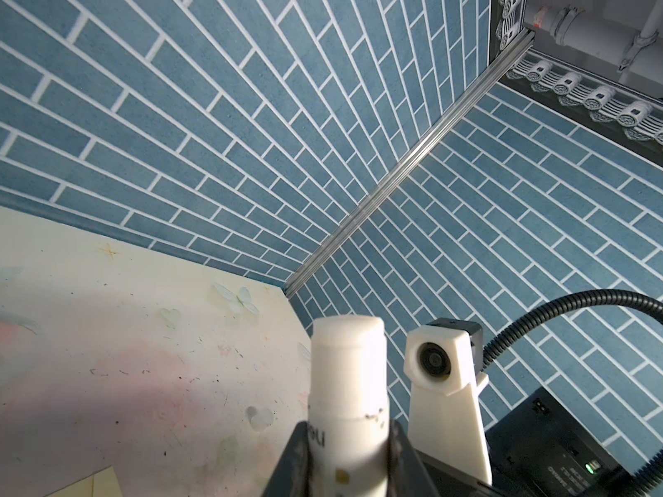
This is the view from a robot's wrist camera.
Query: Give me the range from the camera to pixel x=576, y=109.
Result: 65.5 cm
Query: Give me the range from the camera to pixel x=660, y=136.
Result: 56.2 cm
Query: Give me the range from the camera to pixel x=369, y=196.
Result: 83.7 cm
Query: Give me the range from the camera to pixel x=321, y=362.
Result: 7.6 cm
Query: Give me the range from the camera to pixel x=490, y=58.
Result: 75.1 cm
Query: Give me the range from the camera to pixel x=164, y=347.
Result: 41.1 cm
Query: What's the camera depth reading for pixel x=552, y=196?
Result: 62.7 cm
